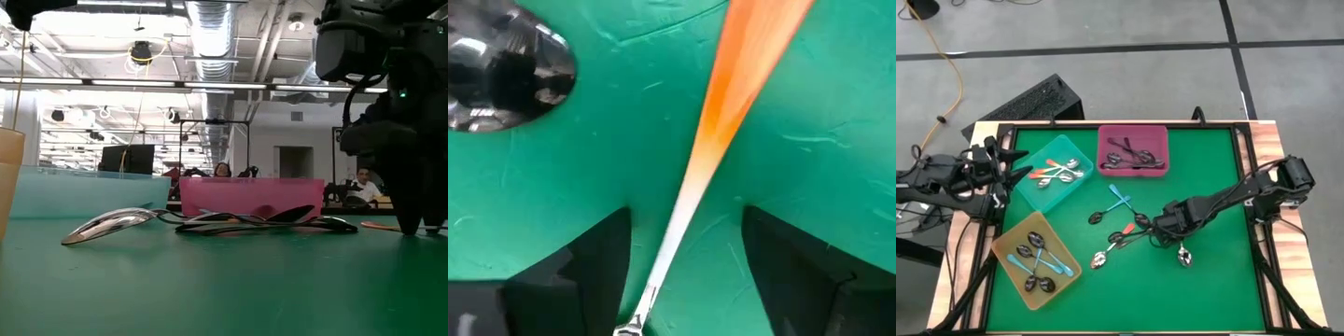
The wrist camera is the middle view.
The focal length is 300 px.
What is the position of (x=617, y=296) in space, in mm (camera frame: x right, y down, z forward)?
(-14, 32, 74)

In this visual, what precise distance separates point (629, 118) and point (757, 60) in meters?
0.04

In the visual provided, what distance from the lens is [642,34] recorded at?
89 mm

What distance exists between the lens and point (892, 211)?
0.11 meters

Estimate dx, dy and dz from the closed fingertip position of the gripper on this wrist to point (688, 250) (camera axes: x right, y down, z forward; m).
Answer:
(0.000, 0.012, 0.005)

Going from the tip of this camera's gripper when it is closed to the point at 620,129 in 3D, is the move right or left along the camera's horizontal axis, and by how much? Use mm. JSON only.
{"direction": "left", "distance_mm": 23}

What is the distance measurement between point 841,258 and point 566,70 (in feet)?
0.29

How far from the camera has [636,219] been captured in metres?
0.11

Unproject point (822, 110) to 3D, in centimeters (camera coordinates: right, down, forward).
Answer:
(4.9, -1.9, 9.9)

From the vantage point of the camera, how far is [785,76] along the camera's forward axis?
0.312 feet

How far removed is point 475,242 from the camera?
11.2cm

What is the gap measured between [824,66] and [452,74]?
113 millimetres

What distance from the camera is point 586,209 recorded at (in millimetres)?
107

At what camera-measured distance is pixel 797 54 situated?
9.3cm

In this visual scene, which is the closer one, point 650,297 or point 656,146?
point 656,146

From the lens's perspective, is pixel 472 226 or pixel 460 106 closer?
pixel 460 106

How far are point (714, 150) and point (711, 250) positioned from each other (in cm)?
3.9

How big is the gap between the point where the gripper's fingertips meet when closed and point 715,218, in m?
0.01

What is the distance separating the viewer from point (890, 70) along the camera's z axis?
9.6 cm

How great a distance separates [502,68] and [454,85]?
16 mm

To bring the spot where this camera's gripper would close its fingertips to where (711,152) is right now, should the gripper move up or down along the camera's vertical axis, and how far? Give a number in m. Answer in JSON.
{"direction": "up", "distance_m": 0.024}

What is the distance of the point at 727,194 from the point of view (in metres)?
0.11

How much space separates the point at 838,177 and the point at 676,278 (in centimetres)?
7.0

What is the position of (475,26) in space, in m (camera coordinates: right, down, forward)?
(-0.056, -0.040, 0.083)
